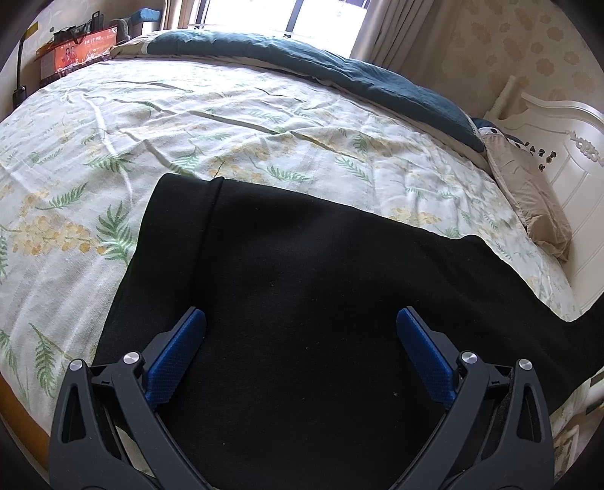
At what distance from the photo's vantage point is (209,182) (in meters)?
0.144

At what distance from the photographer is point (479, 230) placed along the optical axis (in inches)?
11.40

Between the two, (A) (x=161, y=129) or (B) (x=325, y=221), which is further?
(A) (x=161, y=129)

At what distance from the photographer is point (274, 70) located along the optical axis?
0.572m

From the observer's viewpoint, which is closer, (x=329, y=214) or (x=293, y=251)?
(x=293, y=251)

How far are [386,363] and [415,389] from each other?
0.026 metres

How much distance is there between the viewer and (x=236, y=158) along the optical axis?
0.196 m

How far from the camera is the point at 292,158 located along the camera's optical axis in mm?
233

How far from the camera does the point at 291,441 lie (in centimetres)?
6.9

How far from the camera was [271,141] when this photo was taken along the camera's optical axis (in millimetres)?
237

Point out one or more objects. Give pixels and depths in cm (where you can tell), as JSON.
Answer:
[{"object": "floral sheet", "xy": [226, 124], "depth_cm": 24.3}, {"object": "white headboard", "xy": [566, 143]}, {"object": "beige pillow", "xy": [528, 196]}, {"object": "dark teal duvet", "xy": [321, 64], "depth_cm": 53.8}]

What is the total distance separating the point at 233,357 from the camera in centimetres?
9.3

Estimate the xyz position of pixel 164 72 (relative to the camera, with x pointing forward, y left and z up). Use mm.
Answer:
(381, 339, 425)

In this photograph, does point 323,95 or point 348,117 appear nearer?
point 348,117

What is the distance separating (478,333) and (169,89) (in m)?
0.532

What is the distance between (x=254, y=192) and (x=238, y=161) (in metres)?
0.071

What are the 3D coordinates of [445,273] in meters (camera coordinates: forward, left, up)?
(0.163, -0.118, -0.024)

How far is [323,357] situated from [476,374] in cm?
7.0
